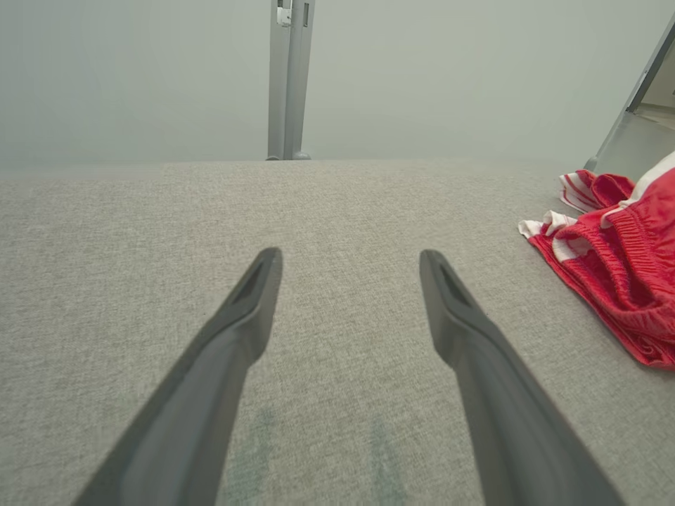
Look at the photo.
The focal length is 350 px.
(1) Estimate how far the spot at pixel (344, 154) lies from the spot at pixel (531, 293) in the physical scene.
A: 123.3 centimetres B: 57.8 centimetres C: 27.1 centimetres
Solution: B
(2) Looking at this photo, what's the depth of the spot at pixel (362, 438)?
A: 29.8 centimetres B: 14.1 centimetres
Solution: B
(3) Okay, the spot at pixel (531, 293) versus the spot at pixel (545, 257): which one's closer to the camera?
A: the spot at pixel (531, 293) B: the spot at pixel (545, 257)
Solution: A
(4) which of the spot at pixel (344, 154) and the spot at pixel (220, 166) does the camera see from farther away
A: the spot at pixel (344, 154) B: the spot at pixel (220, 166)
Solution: A
